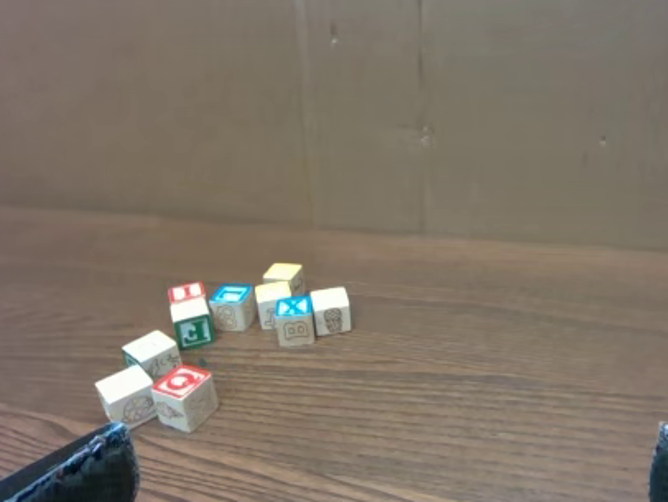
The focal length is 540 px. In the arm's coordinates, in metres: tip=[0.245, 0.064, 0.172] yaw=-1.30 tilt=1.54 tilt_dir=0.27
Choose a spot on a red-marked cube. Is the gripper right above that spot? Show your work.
Red-marked cube: pixel (181, 395)
Spot straight below the gripper: below the image
Offset right in the image ≈ -0.146 m
Offset up in the image ≈ 0.207 m
Image right, in the arm's axes = (cos(yaw), sin(yaw)) = (cos(-1.30), sin(-1.30)) = (0.267, -0.964)
Image up, in the arm's axes = (-sin(yaw), cos(yaw)) = (0.964, 0.267)
Move = offset right · image right + offset up · image up = -0.146 · (0.267, -0.964) + 0.207 · (0.964, 0.267) = (0.161, 0.196) m
Goal = tip + move = (0.245, 0.064) + (0.161, 0.196) = (0.406, 0.260) m
Length of the move = √(0.161² + 0.196²) = 0.254 m
Lined up (within 0.02 m)? 0.254 ≥ 0.02, so no
